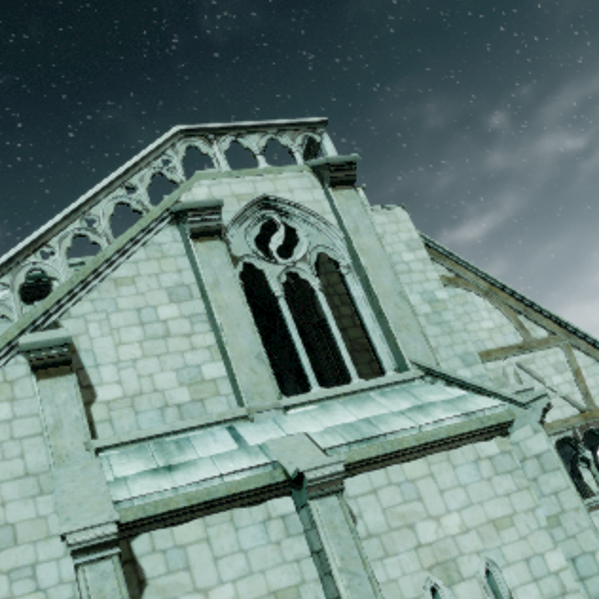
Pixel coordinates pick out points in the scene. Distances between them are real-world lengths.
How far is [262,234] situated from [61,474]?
764 cm

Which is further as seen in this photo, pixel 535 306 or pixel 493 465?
pixel 535 306

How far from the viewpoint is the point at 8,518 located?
8275 mm

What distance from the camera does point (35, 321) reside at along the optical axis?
1002 centimetres

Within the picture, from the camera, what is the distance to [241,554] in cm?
786

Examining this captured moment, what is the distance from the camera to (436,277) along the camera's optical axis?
55.0 ft

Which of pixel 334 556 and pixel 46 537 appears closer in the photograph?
pixel 334 556

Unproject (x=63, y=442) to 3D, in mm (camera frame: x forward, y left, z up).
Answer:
(8717, 3536, -2149)

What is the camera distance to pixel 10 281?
34.1ft

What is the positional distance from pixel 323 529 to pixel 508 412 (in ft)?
13.6

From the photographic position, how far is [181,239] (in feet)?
39.4

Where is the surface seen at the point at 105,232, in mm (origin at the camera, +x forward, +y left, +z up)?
(11495, 3601, 1170)

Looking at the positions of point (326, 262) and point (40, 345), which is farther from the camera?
point (326, 262)

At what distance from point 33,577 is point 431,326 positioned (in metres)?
11.1

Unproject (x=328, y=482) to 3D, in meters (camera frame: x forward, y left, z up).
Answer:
(8.06, -0.41, -2.53)

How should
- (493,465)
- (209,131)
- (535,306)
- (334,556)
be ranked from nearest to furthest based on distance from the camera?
(334,556) → (493,465) → (209,131) → (535,306)

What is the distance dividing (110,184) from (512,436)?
28.6 ft

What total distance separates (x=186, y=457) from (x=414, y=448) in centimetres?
354

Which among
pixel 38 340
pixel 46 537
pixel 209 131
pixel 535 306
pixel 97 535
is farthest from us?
pixel 535 306

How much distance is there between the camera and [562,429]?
15.7m

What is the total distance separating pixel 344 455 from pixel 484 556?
284 centimetres

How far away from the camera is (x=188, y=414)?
32.7ft

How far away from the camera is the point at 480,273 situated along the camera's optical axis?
58.8 feet
